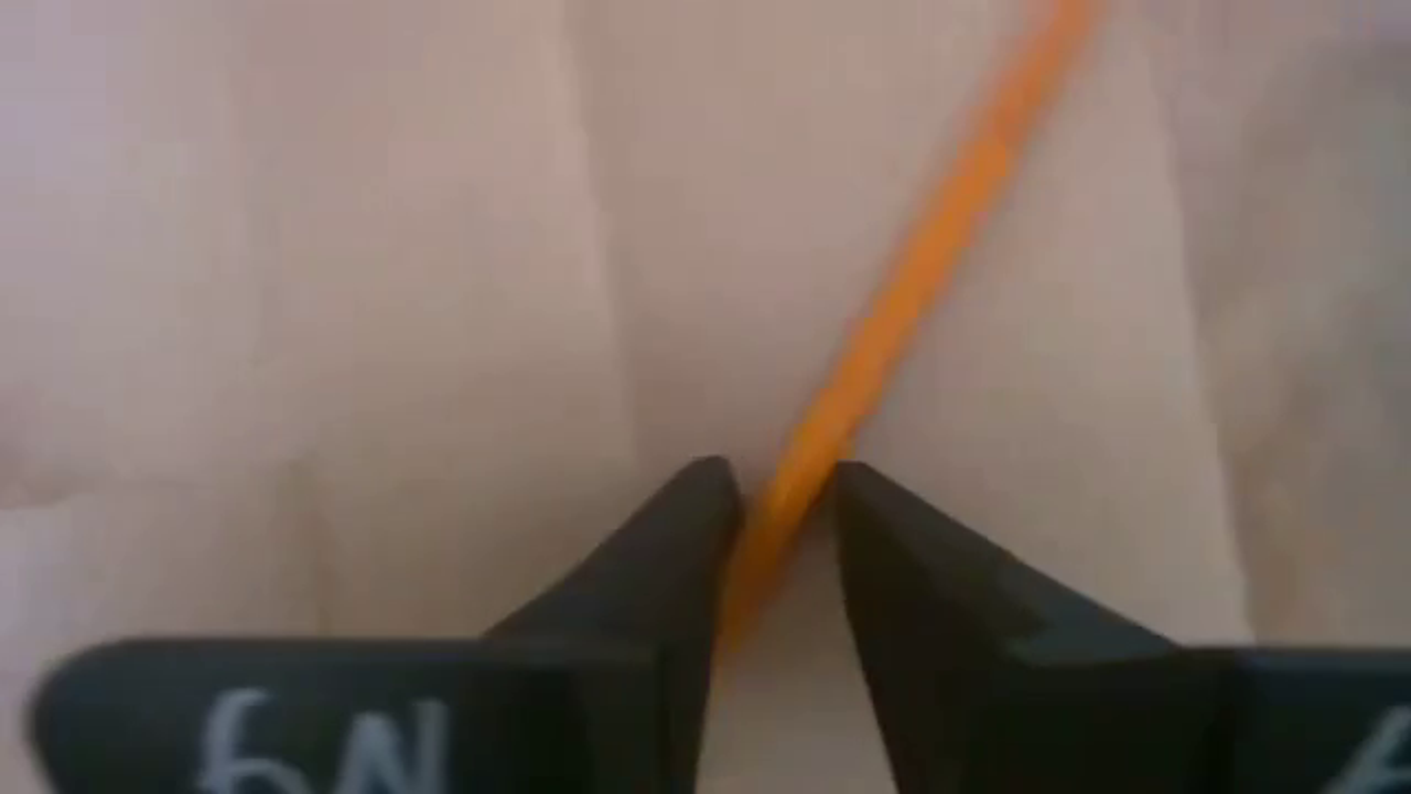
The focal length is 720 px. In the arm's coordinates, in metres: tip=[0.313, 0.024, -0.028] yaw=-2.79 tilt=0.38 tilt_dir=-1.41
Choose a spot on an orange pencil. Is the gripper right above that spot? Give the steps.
Orange pencil: pixel (938, 243)
Going straight down, the gripper lands at: (777, 517)
Error right in the picture ≈ 0.019 m
Error up in the picture ≈ 0.039 m
Picture right, in the arm's axes = (cos(yaw), sin(yaw)) = (cos(-2.79), sin(-2.79)) = (-0.939, -0.344)
Picture up, in the arm's axes = (-sin(yaw), cos(yaw)) = (0.344, -0.939)
Move = error right × picture right + error up × picture up = 0.019 × (-0.939, -0.344) + 0.039 × (0.344, -0.939) = (-0.004, -0.043) m
Target = tip + move = (0.313, 0.024) + (-0.004, -0.043) = (0.309, -0.019) m
Distance to move = √((-0.004)² + (-0.043)²) = 0.043 m
Lined up (within 0.02 m)? 0.043 ≥ 0.02, so no
